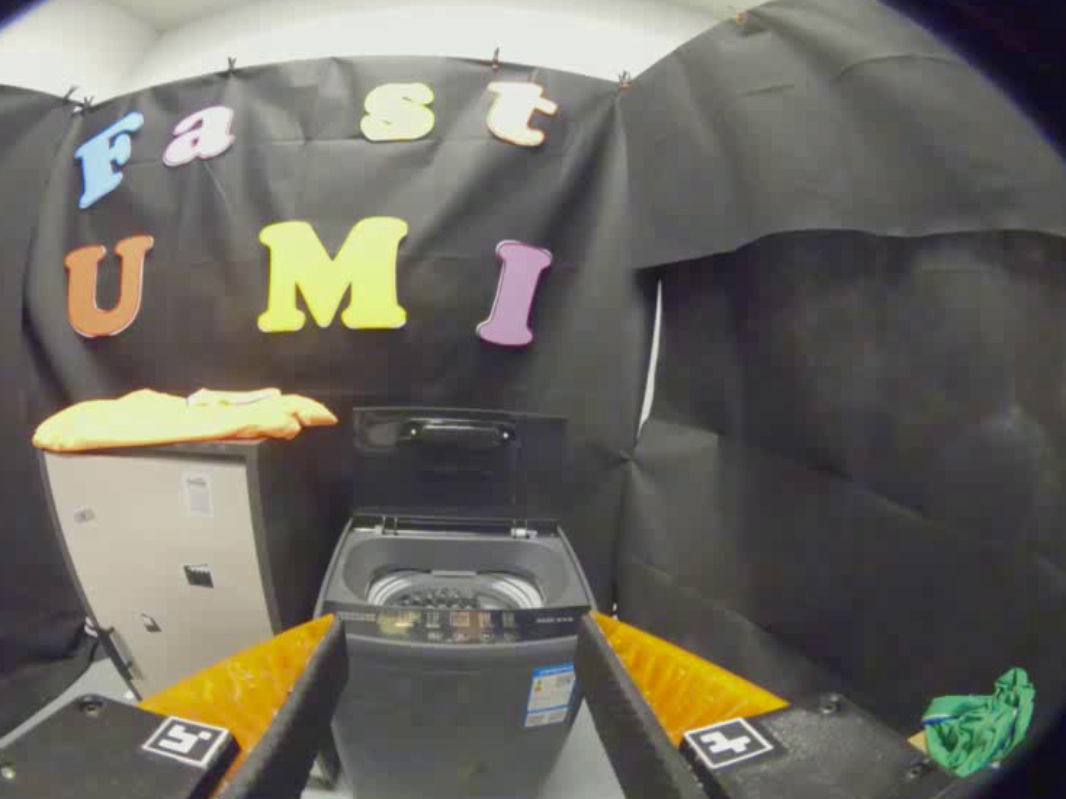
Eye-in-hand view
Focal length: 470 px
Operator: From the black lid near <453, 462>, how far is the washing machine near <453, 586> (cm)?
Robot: About 25.3 centimetres apart.
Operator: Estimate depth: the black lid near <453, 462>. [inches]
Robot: I'd estimate 32.1 inches.
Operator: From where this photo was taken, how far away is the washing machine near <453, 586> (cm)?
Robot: Close to 79.8 centimetres.
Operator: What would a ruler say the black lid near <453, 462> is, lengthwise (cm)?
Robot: Around 36.6 centimetres long.
